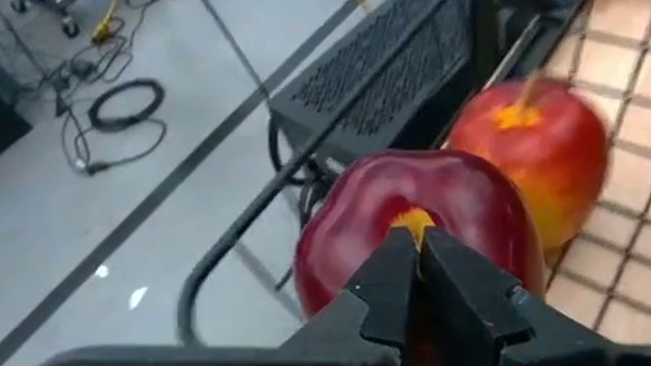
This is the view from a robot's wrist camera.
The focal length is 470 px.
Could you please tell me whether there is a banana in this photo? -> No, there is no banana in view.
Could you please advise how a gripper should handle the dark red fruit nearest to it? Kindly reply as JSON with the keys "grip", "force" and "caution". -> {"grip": "close the jaws evenly on opposite sides of the fruit", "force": "gentle but firm enough to stop it slipping", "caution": "avoid bumping the other fruit or the wire mesh beside it"}
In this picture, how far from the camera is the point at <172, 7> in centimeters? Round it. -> approx. 232 cm
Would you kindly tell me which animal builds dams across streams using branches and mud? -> Beavers build dams across streams using branches and mud.
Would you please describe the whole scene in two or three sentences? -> Dark gripper jaws reach toward a shiny, deep red apple-like fruit, with a second red and yellow one just behind it. Both are beside dark wire mesh, through which a tan surface shows on the right. Below, on the left, is a pale grey floor with dark lines and some loose black cables.
